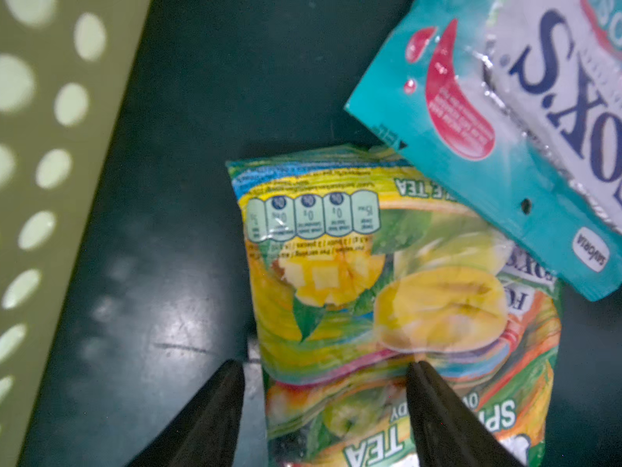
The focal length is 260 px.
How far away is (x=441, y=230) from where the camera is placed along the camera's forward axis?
0.085 meters

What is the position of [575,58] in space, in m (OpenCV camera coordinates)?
(0.080, -0.049, 0.075)

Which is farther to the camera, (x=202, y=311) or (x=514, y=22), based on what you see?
(x=202, y=311)

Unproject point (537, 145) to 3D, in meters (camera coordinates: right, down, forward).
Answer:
(0.072, -0.026, 0.079)

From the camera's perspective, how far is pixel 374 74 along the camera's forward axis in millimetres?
76

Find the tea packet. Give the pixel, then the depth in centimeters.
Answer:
(383, 290), 8.5 centimeters

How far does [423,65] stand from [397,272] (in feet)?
0.191

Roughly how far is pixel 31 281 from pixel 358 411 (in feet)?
0.341

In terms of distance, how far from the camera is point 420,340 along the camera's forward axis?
9.1 centimetres

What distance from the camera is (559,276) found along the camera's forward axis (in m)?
0.098

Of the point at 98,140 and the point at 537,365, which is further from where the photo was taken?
the point at 537,365

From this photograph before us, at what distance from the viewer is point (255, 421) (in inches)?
4.45

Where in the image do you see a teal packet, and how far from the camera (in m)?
(525,121), 0.077 m

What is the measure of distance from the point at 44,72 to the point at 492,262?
0.130 meters

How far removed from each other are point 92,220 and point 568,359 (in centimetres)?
22.3

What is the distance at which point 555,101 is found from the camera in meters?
0.076

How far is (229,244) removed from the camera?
0.324ft

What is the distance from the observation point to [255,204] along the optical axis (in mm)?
79
